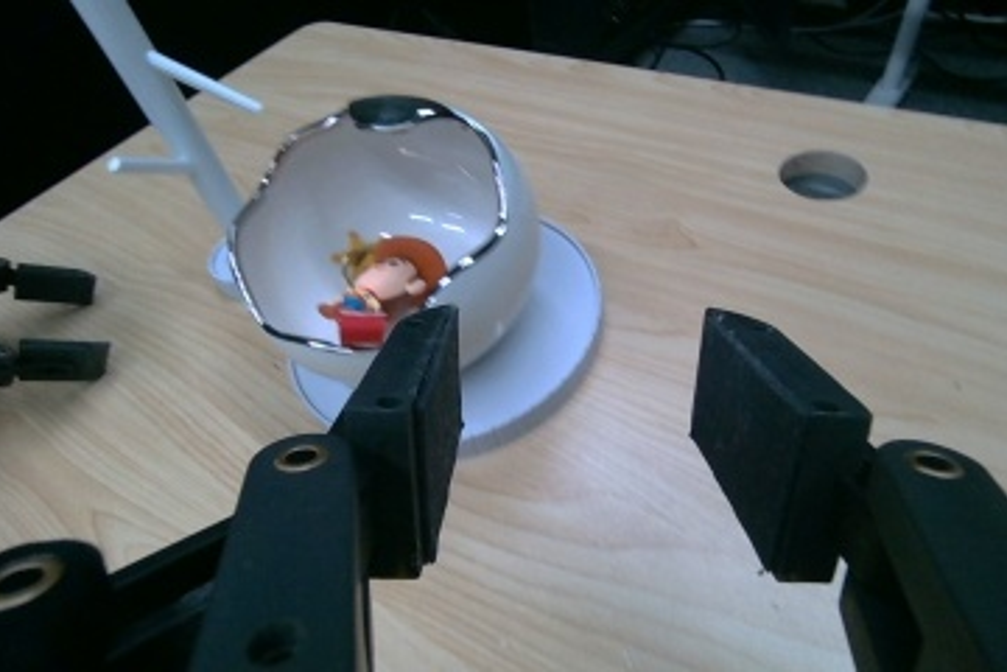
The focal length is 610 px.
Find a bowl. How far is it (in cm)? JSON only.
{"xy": [393, 175], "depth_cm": 31.9}
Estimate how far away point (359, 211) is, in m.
0.327
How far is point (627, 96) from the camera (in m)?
0.457
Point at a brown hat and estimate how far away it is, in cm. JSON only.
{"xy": [409, 247], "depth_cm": 30.0}
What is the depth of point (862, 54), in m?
1.576
